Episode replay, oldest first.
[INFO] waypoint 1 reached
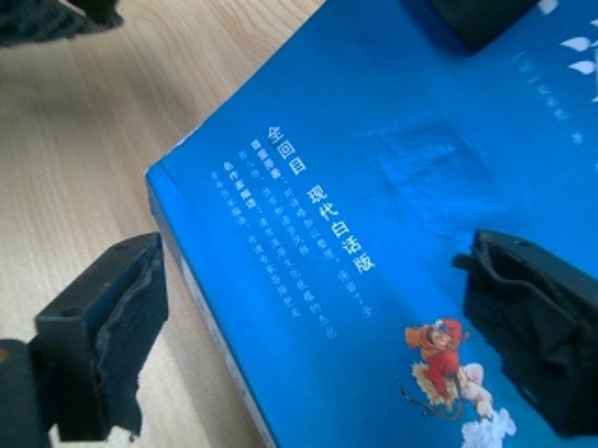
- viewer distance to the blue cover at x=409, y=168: 4.7 inches
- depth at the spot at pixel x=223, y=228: 5.3 inches
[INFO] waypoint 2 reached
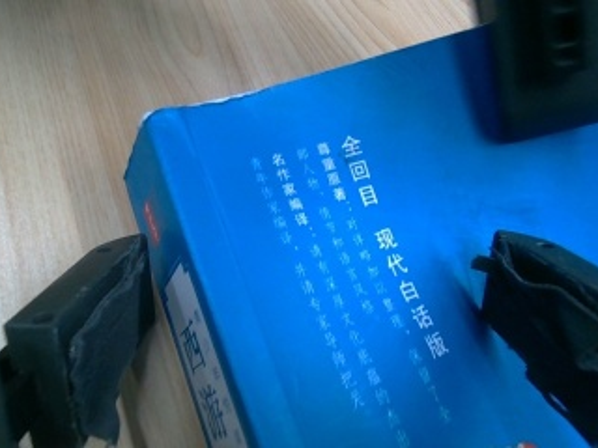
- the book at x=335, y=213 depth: 3.6 inches
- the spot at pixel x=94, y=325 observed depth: 2.4 inches
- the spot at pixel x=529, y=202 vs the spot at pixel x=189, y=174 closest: the spot at pixel x=189, y=174
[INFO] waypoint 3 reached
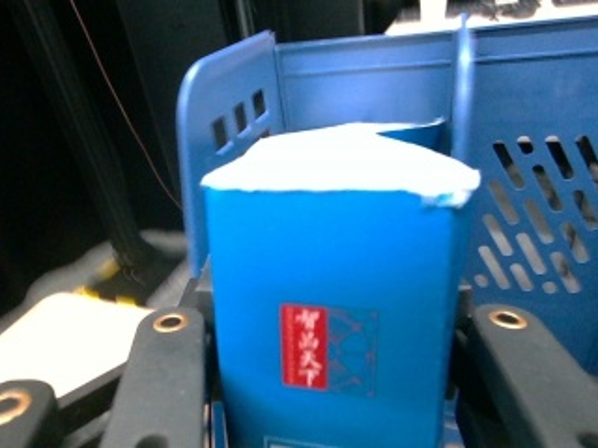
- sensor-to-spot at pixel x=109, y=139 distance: 52.4 inches
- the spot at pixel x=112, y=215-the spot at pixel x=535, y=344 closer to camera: the spot at pixel x=535, y=344
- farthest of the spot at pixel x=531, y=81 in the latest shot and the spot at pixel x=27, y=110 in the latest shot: the spot at pixel x=27, y=110 in the latest shot
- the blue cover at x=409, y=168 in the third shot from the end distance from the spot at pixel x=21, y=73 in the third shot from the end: 8.6 inches
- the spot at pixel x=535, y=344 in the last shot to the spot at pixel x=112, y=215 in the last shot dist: 58.7 inches
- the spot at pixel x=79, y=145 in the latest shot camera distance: 49.5 inches
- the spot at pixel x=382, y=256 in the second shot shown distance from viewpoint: 3.7 inches
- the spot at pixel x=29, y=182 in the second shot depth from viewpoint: 4.0 inches
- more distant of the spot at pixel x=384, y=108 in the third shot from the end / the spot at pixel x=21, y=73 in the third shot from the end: the spot at pixel x=21, y=73 in the third shot from the end
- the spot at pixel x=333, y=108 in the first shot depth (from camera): 5.1 inches
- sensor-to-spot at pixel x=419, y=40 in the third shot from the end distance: 4.7 inches
